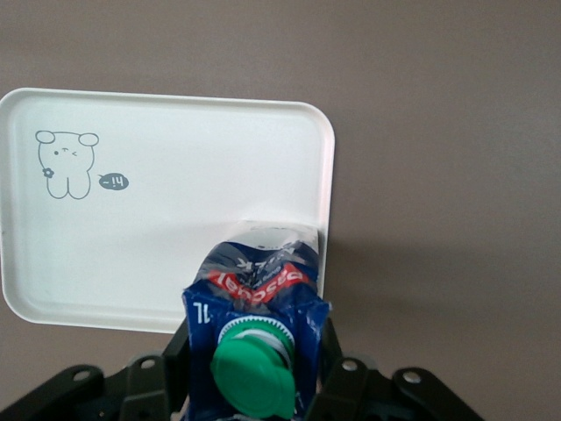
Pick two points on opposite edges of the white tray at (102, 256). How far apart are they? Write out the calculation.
Physical span ≈ 22.2 cm
Edges: (156, 330), (168, 96)
Span in pixels = √((168 − 156)² + (330 − 96)²) = 234 px
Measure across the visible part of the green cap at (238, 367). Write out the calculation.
Physical span ≈ 3.0 cm
Edges: (210, 367), (290, 367)
Span in pixels = 290 − 210 = 80 px
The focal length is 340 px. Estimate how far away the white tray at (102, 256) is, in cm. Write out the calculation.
Distance = focal length × physical span / span in pixels = 340 × 22.2 / 234 = 32.3 cm
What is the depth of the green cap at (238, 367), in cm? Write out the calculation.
Distance = focal length × physical span / span in pixels = 340 × 3.0 / 80 = 12.8 cm
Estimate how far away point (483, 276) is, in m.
0.320
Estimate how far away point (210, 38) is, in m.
0.298
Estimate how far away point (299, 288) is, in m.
0.143
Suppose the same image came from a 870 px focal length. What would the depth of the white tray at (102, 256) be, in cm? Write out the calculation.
Distance = focal length × physical span / span in pixels = 870 × 22.2 / 234 = 82.5 cm
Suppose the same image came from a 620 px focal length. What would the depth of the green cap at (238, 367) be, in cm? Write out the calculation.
Distance = focal length × physical span / span in pixels = 620 × 3.0 / 80 = 23.2 cm
